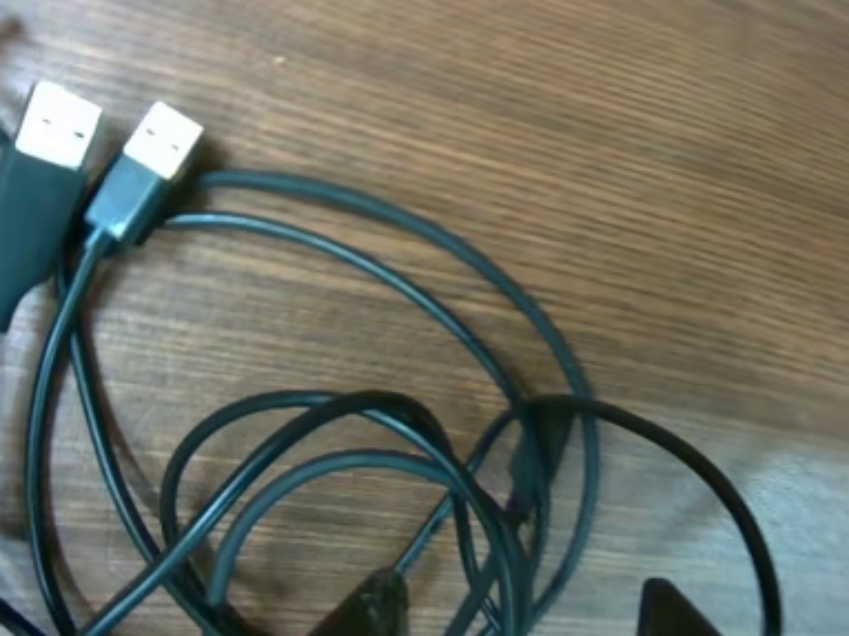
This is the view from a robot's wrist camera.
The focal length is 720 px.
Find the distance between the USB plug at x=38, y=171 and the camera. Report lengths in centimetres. 14.2
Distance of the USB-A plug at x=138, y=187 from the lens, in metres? 0.149
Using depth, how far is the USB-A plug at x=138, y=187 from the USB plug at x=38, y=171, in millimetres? 18
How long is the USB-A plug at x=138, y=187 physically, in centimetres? 3.2
